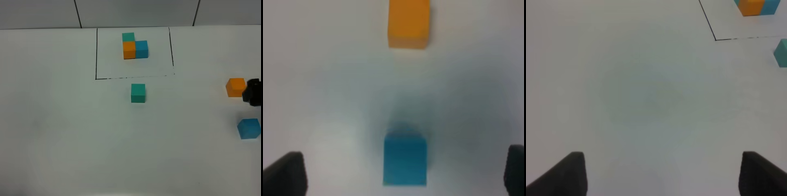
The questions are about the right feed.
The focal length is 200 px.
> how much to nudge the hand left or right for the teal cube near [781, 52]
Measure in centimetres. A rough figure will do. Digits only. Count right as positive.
26
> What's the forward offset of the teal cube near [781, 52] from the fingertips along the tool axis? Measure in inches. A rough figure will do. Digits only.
14
